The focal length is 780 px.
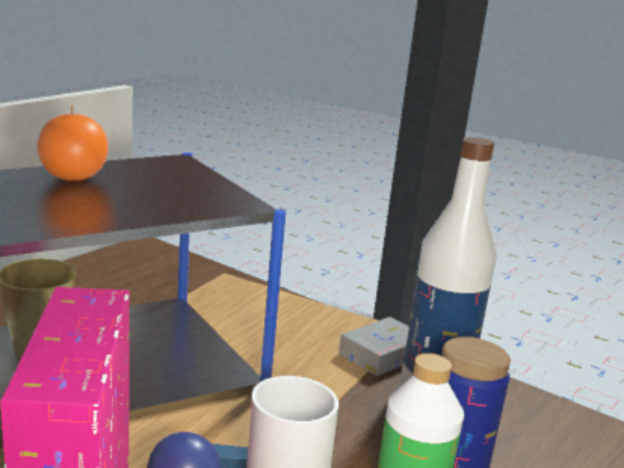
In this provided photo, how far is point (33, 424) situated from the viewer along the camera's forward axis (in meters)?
0.448

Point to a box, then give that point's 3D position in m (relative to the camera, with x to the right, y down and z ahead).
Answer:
(376, 346), at (0.077, 0.137, 0.962)

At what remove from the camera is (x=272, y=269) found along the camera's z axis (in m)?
0.833

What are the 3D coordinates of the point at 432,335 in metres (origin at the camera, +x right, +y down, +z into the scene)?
(0.127, 0.110, 0.861)

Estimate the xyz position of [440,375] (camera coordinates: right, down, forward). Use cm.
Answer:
(10.7, 12.0, 68.2)

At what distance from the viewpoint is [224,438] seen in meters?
0.797

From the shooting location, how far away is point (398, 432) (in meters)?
0.693

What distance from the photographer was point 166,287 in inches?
44.37

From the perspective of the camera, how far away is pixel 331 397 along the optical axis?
2.336 feet

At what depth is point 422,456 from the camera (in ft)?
2.262

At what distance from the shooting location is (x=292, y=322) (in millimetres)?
1061

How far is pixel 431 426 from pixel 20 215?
0.433 meters

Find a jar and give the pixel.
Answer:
(478, 400)

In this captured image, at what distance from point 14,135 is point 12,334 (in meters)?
0.369
